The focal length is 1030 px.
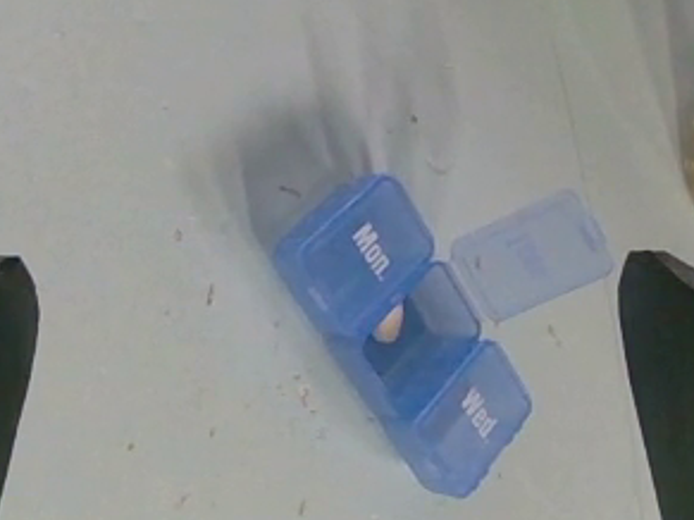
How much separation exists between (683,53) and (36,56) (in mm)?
255

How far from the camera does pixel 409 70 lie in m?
0.309

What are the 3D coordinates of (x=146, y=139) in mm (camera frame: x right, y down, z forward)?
(-51, -31, 257)

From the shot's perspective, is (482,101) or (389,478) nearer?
(389,478)

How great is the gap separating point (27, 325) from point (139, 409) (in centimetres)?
10.6

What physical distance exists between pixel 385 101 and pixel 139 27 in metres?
0.080

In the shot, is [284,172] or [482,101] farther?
[482,101]

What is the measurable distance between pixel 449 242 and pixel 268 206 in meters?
0.065

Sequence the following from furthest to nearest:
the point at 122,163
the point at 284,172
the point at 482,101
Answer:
the point at 482,101 > the point at 284,172 > the point at 122,163

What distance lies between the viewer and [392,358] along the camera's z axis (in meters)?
0.287

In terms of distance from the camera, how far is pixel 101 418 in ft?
0.812

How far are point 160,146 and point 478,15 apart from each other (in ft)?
0.405

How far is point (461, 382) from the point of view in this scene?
0.285m

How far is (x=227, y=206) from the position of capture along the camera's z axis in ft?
0.887

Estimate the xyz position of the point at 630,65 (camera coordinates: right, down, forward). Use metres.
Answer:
(0.104, -0.072, 0.372)

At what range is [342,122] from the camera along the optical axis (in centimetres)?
29.3

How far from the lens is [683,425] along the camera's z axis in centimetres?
12.0

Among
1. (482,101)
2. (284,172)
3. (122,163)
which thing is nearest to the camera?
(122,163)

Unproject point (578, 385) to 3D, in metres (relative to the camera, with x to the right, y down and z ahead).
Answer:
(0.076, 0.041, 0.346)

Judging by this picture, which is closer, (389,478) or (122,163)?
(122,163)

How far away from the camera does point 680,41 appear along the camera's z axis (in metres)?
0.390

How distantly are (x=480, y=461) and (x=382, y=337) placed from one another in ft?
0.140

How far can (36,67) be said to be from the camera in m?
0.241
